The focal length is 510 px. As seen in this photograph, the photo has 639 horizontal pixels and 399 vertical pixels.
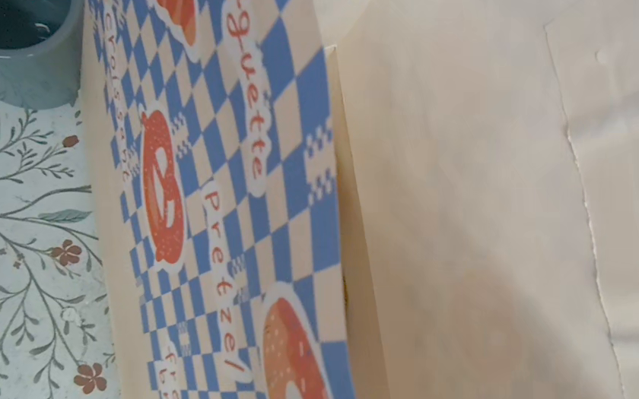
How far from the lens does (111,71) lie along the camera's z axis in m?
0.231

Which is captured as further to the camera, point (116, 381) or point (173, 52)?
point (116, 381)

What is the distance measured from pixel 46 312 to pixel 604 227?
325 mm

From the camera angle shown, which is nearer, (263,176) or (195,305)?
(263,176)

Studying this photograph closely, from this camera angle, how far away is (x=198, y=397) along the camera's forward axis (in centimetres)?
15.9

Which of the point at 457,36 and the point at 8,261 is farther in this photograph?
the point at 8,261

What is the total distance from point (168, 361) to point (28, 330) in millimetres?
189

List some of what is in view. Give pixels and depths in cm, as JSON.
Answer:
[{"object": "teal cup", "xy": [0, 4], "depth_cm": 35.7}]

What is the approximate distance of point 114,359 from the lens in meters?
0.339

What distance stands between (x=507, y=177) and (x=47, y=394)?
0.301 metres

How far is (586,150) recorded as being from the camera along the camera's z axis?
179 mm

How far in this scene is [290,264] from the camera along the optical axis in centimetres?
9.6

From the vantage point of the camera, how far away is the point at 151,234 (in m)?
0.195

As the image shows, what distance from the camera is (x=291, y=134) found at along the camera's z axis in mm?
91

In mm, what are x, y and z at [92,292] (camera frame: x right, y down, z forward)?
(-147, 60, 346)

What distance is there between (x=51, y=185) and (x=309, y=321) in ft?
1.035

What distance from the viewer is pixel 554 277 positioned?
190 mm

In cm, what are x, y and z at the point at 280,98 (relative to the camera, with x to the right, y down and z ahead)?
(-0.6, -1.6, 9.4)
